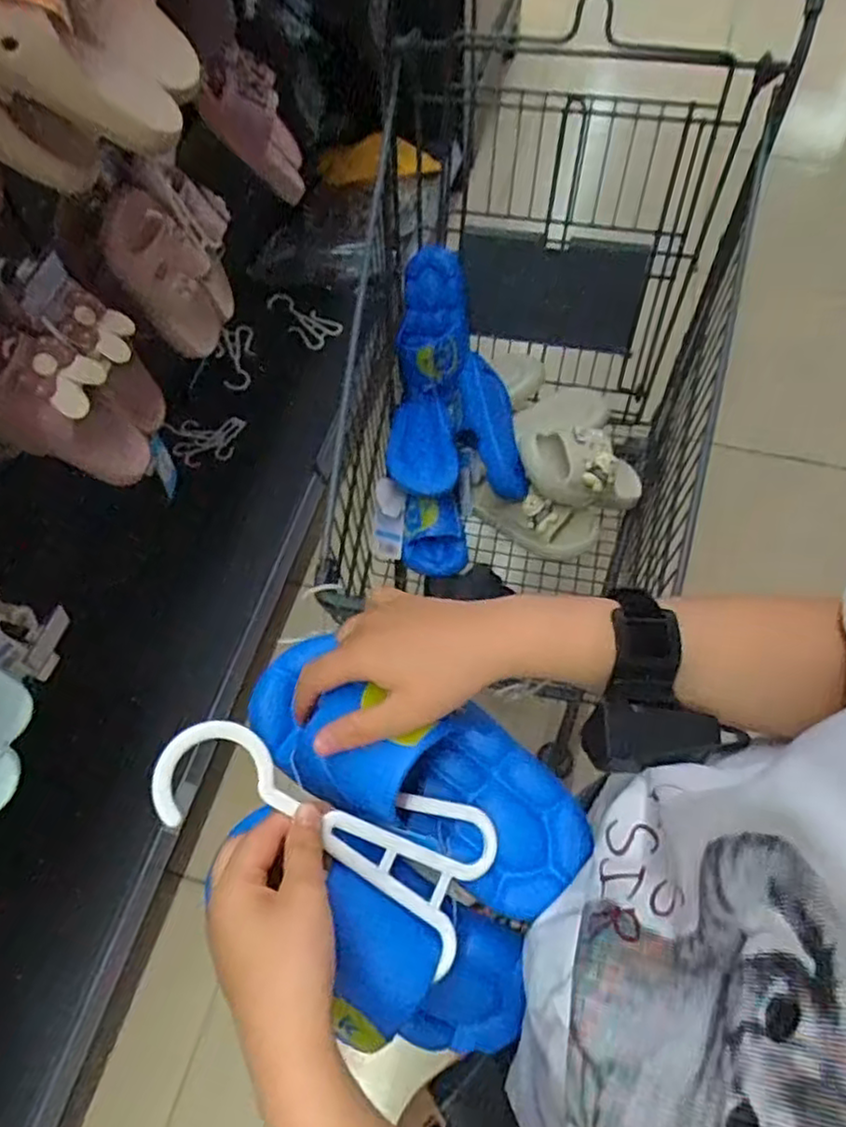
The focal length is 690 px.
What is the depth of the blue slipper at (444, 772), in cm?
41.2
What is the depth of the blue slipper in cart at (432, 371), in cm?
100.0
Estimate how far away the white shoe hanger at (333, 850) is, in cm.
37.9
